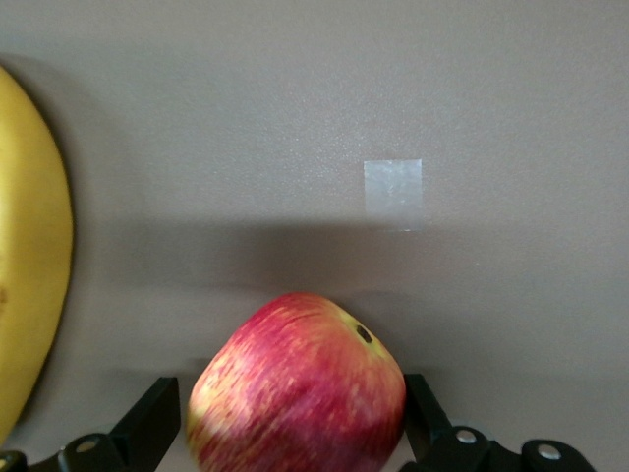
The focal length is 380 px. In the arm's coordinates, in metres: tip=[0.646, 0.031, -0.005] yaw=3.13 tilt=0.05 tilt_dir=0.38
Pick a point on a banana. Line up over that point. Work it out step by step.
Banana: at (30, 266)
Where the gripper would land: (293, 384)
Offset right in the picture ≈ -0.095 m
Offset up in the picture ≈ 0.057 m
Picture right, in the arm's axes = (cos(yaw), sin(yaw)) = (cos(3.13), sin(3.13)) = (-1.000, 0.012)
Picture up, in the arm's axes = (-sin(yaw), cos(yaw)) = (-0.012, -1.000)
Move = offset right × picture right + offset up × picture up = -0.095 × (-1.000, 0.012) + 0.057 × (-0.012, -1.000) = (0.094, -0.058) m
Goal = tip + move = (0.646, 0.031) + (0.094, -0.058) = (0.740, -0.027) m
Length of the move = √(0.094² + (-0.058)²) = 0.110 m
Already lined up (within 0.02 m)? 0.110 ≥ 0.02, so no
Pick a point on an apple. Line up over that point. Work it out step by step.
Apple: at (300, 388)
Where the gripper would land: (293, 384)
Offset right in the picture ≈ 0.009 m
Offset up in the picture ≈ 0.023 m
Picture right, in the arm's axes = (cos(yaw), sin(yaw)) = (cos(3.13), sin(3.13)) = (-1.000, 0.012)
Picture up, in the arm's axes = (-sin(yaw), cos(yaw)) = (-0.012, -1.000)
Move = offset right × picture right + offset up × picture up = 0.009 × (-1.000, 0.012) + 0.023 × (-0.012, -1.000) = (-0.009, -0.023) m
Goal = tip + move = (0.646, 0.031) + (-0.009, -0.023) = (0.637, 0.008) m
Length of the move = √((-0.009)² + (-0.023)²) = 0.025 m
Already lined up (within 0.02 m)? 0.025 ≥ 0.02, so no
